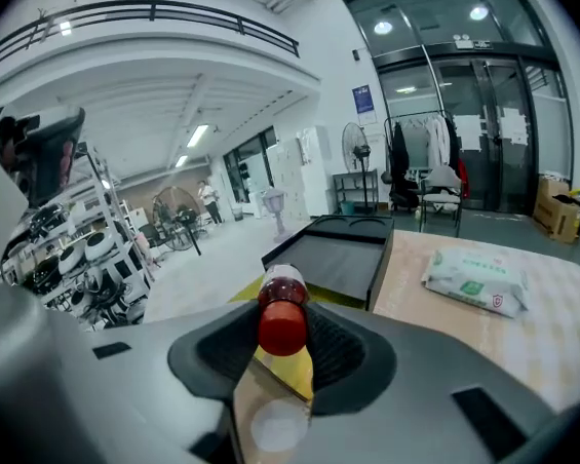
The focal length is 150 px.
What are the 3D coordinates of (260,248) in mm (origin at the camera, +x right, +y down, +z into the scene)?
(-108, 63, 561)

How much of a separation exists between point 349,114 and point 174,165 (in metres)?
6.01

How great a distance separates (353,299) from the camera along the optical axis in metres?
0.20

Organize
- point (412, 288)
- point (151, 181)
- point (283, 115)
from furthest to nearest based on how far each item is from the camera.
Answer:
point (151, 181) > point (283, 115) > point (412, 288)

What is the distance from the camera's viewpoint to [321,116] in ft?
8.71

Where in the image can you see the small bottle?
[281, 313]

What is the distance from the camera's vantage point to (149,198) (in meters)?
4.46

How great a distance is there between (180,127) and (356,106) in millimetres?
3637

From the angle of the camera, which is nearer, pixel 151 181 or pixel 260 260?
pixel 260 260

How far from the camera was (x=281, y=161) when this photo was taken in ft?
10.65

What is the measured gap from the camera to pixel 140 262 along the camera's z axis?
1397mm

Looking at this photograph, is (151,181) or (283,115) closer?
(283,115)

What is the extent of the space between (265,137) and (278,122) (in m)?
0.99

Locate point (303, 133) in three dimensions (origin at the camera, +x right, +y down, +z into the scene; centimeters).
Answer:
(27.4, -190.6, 271.9)

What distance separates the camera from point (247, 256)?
1.729ft

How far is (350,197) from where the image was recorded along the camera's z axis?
3030 mm

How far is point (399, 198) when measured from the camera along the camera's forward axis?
220.3cm

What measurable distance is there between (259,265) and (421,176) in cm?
339.8
